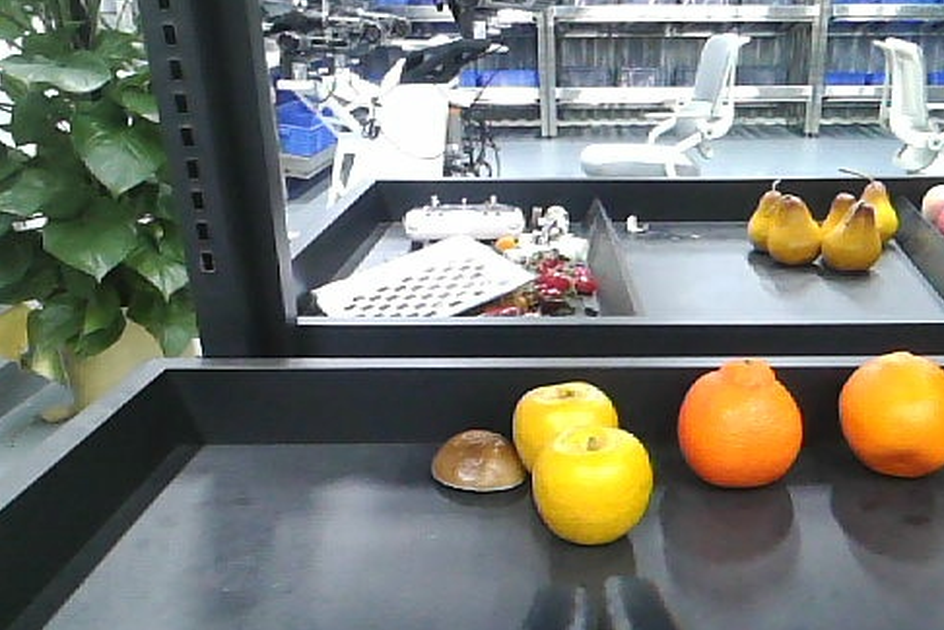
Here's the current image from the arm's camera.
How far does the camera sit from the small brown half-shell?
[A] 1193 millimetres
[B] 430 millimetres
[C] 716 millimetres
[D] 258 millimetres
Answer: C
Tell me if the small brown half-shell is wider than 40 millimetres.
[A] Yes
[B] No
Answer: A
